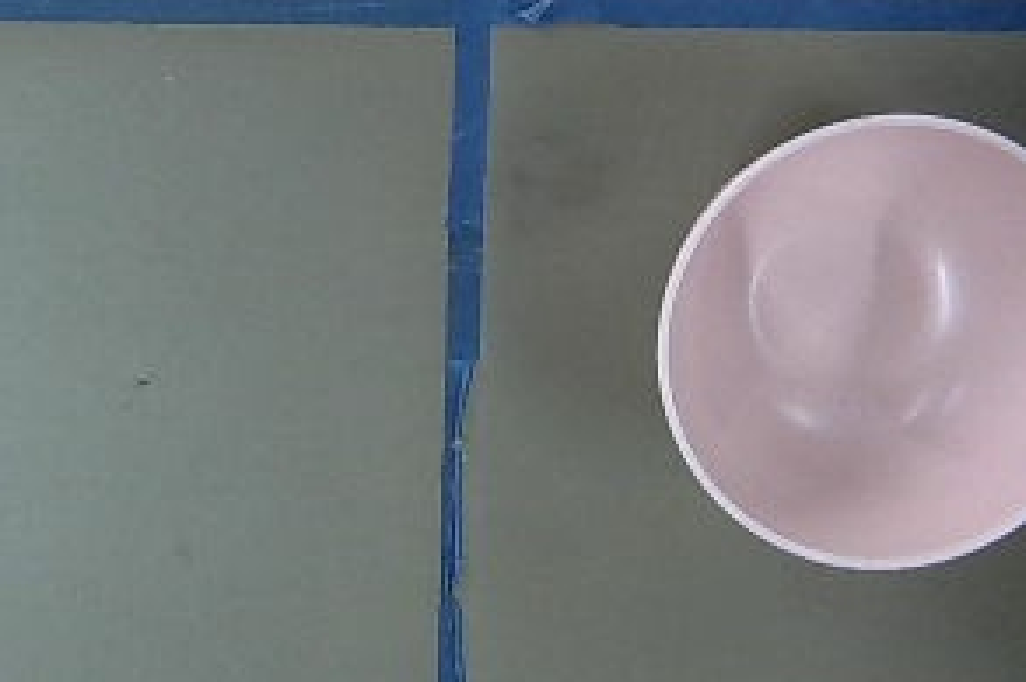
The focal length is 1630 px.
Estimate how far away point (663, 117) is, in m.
0.46
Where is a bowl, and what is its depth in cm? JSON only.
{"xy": [898, 309], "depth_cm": 46.5}
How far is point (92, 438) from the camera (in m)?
0.47
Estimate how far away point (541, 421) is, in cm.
47.2
